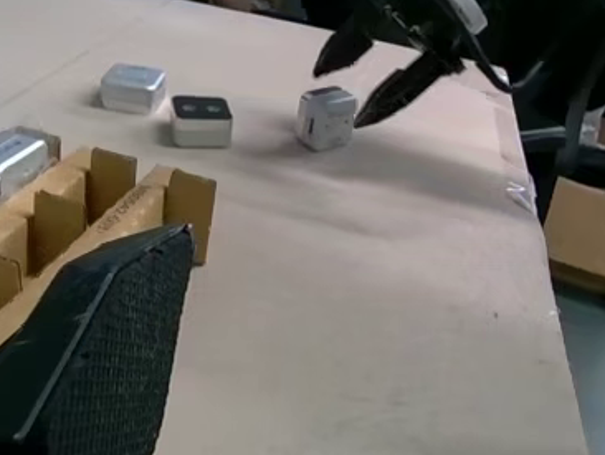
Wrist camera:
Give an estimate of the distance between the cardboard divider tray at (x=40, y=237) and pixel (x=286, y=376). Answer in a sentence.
Going straight from the cardboard divider tray at (x=40, y=237) to pixel (x=286, y=376) covers 13 cm.
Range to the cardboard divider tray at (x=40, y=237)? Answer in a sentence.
From the viewpoint of this photo, the cardboard divider tray at (x=40, y=237) is 31 cm away.
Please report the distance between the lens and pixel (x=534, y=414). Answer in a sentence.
The photo places pixel (x=534, y=414) at a depth of 28 cm.
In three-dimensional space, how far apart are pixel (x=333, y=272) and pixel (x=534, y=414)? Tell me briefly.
Straight-line distance, pixel (x=333, y=272) to pixel (x=534, y=414): 12 cm.
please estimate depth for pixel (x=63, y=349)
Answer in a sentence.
From the viewpoint of this photo, pixel (x=63, y=349) is 7 cm away.
